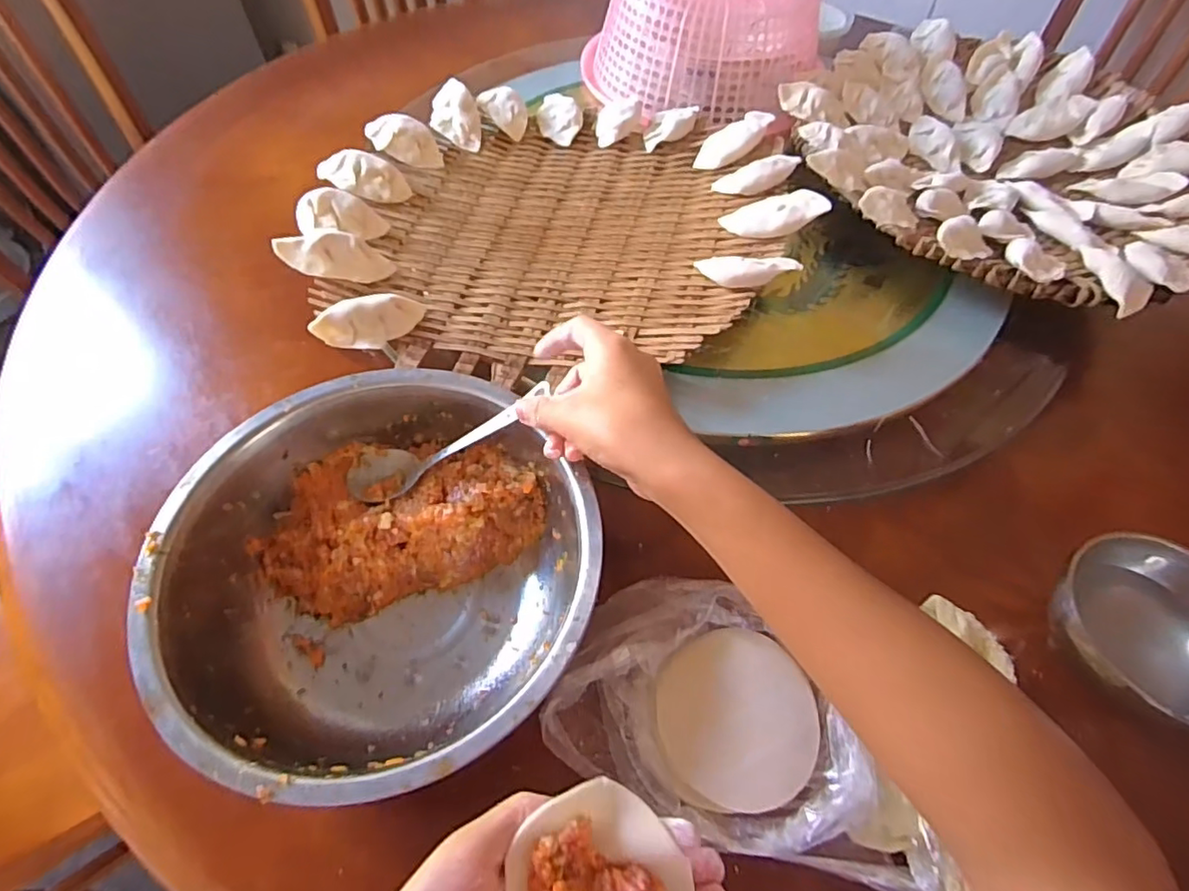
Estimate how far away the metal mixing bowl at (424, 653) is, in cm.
34.8
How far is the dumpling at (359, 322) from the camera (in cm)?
41.6
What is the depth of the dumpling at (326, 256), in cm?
44.2
